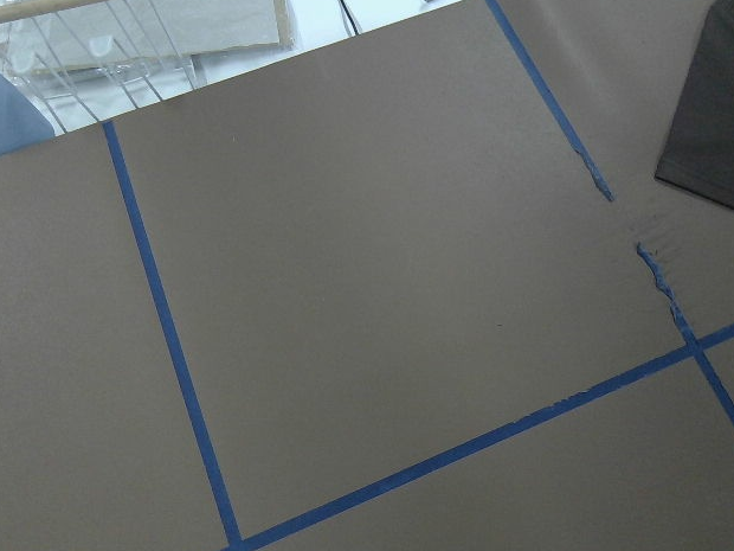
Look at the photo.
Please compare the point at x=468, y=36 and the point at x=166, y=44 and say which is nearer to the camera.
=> Between the point at x=468, y=36 and the point at x=166, y=44, the lens is nearest to the point at x=468, y=36.
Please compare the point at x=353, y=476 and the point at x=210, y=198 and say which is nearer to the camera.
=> Between the point at x=353, y=476 and the point at x=210, y=198, the lens is nearest to the point at x=353, y=476.
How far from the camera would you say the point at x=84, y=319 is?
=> Along the camera's viewing axis, the point at x=84, y=319 is 47 centimetres out.
